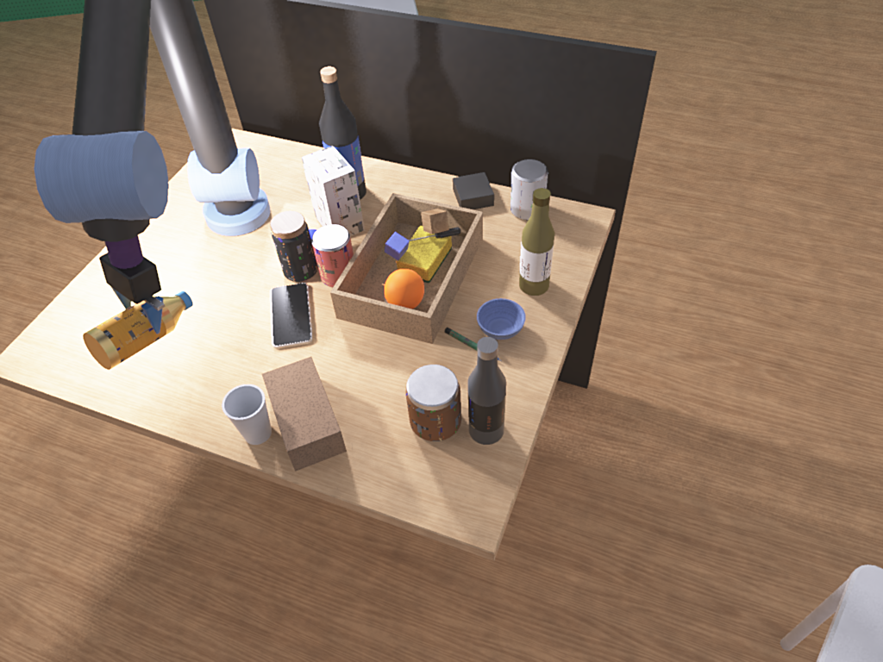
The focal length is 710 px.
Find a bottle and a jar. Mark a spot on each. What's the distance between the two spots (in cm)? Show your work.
Bottle: at (486, 395), depth ≈ 106.8 cm
Jar: at (434, 402), depth ≈ 110.6 cm
Difference in the image plane ≈ 8.2 cm
Depth difference = 110.6 − 106.8 = 3.8 cm
Total distance = √(difference in the image plane² + depth difference²) = √(8.2² + 3.8²) = 9.0 cm
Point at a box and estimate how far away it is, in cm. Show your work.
Location: (303, 414)
Edge pixels: (287, 364), (320, 460)
Apparent size = √((320 − 287)² + (460 − 364)²) = 102 px
Actual size ≈ 17.9 cm
Depth = focal length × actual size / apparent size = 710 × 17.9 / 102 = 124.6 cm
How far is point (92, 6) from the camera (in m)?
0.945
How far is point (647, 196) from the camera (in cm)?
275.2
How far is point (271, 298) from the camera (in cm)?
140.0
